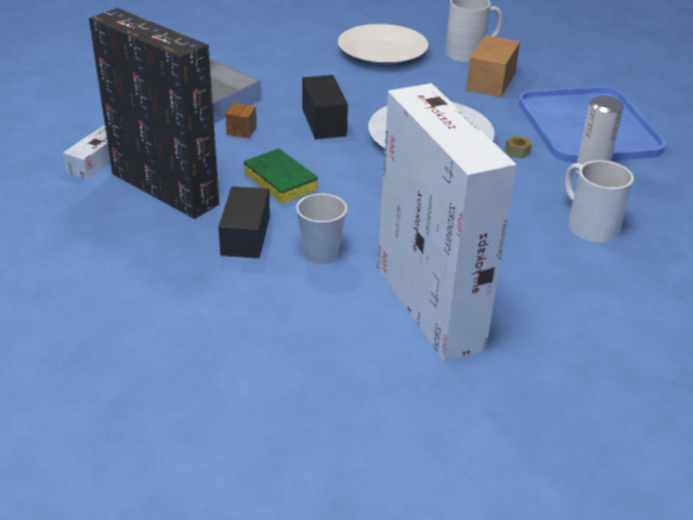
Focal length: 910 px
Prompt: Camera distance of point 153,325? Measure in m.
Response: I'd say 1.20 m.

Prompt: Camera distance of point 332,177? Measure in m.
Response: I'd say 1.50 m.

Prompt: Camera distance of the box located at 157,109? Measure in m.
Response: I'd say 1.32 m.

Prompt: Camera distance of point 244,137? Measure in m.
Response: I'd say 1.59 m.

Prompt: Camera distance of the cup located at 321,233? Measure in m.
Response: I'd say 1.27 m.

Prompt: Camera distance of point 397,42? Measure in m.
Response: I'd say 1.91 m.

Prompt: Camera distance of the sponge located at 280,176? Measure in m.
Response: Roughly 1.45 m.

